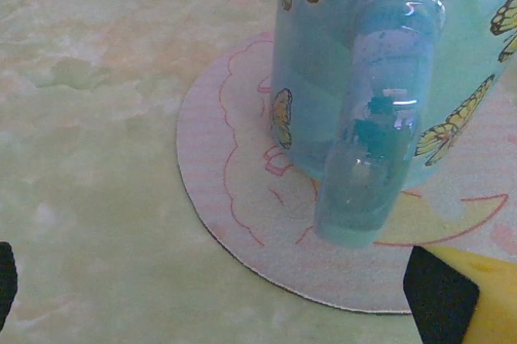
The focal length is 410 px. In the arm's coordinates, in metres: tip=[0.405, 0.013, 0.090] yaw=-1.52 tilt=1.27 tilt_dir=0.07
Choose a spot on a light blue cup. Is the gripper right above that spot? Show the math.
Light blue cup: pixel (394, 39)
Where the gripper would land: (220, 333)
Offset right in the image ~ 0.046 m
Offset up in the image ~ 0.037 m
Image right, in the arm's axes = (cos(yaw), sin(yaw)) = (cos(-1.52), sin(-1.52)) = (0.051, -0.999)
Image up, in the arm's axes = (-sin(yaw), cos(yaw)) = (0.999, 0.051)
Move = offset right * image right + offset up * image up = 0.046 * (0.051, -0.999) + 0.037 * (0.999, 0.051) = (0.039, -0.044) m
New position = tip + move = (0.405, 0.013) + (0.039, -0.044) = (0.444, -0.031) m
Length of the move = sqrt(0.039**2 + (-0.044)**2) = 0.059 m
Lined up (within 0.02 m)? 0.059 >= 0.02, so no
